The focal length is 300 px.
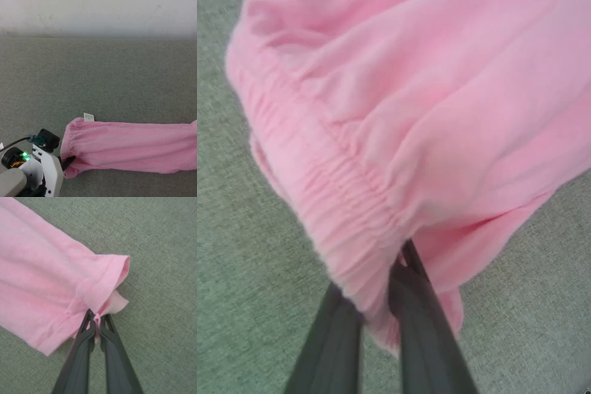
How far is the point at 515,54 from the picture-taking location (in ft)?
0.425

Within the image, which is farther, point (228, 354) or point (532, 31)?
point (532, 31)

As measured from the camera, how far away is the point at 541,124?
0.434 ft

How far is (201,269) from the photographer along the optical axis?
10.9 centimetres

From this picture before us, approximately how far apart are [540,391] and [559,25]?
171 mm

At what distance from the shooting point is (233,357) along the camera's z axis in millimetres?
108

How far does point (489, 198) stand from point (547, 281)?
0.179 feet

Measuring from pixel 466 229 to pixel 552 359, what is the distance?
7.8 cm

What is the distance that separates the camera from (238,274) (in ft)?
0.365

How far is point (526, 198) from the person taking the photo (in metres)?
0.135

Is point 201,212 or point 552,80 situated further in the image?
point 552,80

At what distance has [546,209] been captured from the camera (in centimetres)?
14.7

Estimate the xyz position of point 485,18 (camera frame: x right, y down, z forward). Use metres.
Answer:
(0.042, -0.082, 0.132)

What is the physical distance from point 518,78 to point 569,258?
0.090 m

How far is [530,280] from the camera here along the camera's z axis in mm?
141

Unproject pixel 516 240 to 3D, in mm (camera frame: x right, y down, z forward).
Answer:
(58, 20, 141)

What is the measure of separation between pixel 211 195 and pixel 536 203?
0.456 feet

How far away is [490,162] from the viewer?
0.124 metres

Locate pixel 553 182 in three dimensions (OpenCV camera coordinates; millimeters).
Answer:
(75, -6, 141)

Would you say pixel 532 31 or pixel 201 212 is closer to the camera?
pixel 201 212

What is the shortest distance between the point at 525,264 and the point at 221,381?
13.3 cm
